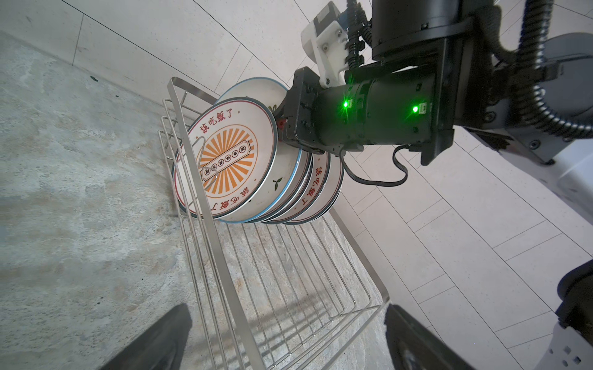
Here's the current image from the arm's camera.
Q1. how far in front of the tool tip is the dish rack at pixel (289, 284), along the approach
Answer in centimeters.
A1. The dish rack at pixel (289, 284): 21 cm.

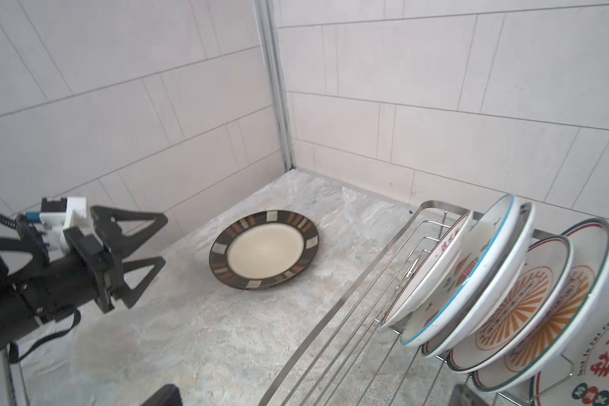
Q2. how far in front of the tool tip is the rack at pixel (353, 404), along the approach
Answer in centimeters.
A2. The rack at pixel (353, 404): 16 cm.

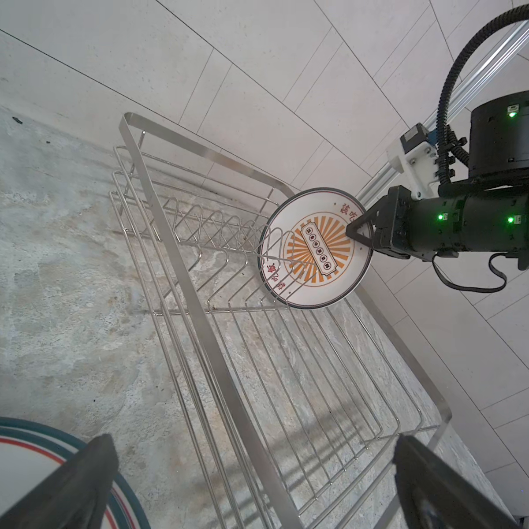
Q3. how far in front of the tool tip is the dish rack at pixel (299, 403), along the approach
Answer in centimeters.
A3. The dish rack at pixel (299, 403): 21 cm.

